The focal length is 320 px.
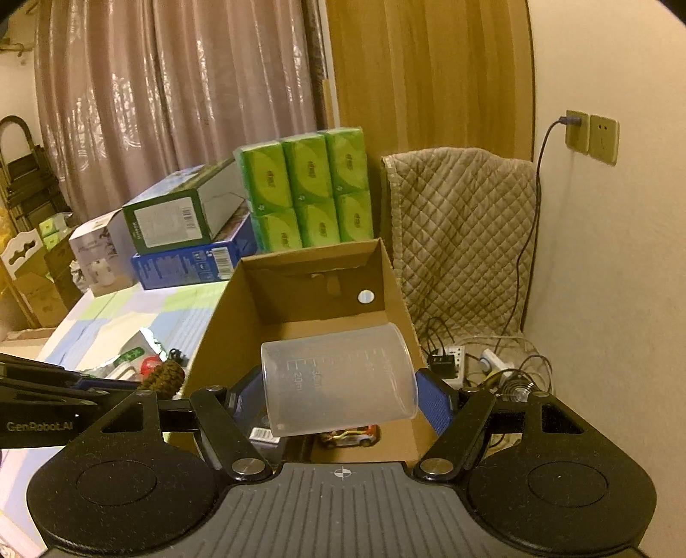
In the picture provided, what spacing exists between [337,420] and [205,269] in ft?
1.98

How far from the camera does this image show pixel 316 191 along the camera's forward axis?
1.998ft

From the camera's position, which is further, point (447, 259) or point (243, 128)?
point (243, 128)

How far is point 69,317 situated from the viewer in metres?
0.62

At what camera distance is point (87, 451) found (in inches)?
1.92

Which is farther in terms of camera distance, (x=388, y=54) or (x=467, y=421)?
(x=388, y=54)

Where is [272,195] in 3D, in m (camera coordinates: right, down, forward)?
(-0.131, -0.198, 0.583)

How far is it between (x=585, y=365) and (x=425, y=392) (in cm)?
70.0

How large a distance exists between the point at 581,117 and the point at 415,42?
1.298 feet

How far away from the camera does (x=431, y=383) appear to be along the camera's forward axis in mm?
118

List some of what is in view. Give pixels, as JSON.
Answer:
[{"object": "clear measuring cup", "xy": [339, 380]}]

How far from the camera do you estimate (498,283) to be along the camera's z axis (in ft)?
2.63

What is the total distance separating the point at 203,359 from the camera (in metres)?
0.31

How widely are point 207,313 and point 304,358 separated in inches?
19.74

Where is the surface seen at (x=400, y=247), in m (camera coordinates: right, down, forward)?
(0.141, -0.122, 0.750)

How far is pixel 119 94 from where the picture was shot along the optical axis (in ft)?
3.72

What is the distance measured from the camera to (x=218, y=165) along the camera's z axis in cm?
70.7
